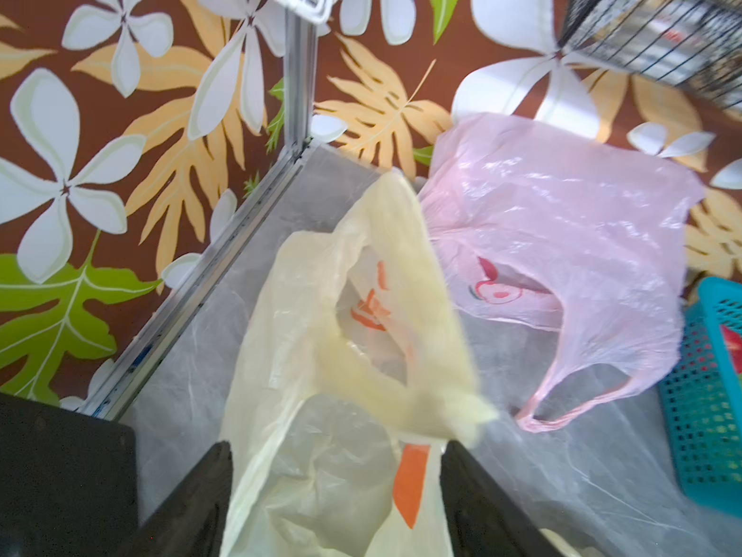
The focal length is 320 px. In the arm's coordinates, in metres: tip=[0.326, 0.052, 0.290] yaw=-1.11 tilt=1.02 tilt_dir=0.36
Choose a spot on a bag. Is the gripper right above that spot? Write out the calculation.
Bag: at (556, 216)
Going straight down, the gripper lands at: (294, 480)
Offset right in the picture ≈ 0.288 m
Offset up in the picture ≈ 0.250 m
Picture right, in the arm's axes = (cos(yaw), sin(yaw)) = (cos(-1.11), sin(-1.11)) = (0.445, -0.896)
Picture up, in the arm's axes = (-sin(yaw), cos(yaw)) = (0.896, 0.445)
Move = offset right × picture right + offset up × picture up = 0.288 × (0.445, -0.896) + 0.250 × (0.896, 0.445) = (0.352, -0.147) m
Goal = tip + move = (0.326, 0.052) + (0.352, -0.147) = (0.678, -0.095) m
Distance to move = √(0.352² + (-0.147)²) = 0.381 m
Lined up (within 0.02 m)? 0.381 ≥ 0.02, so no
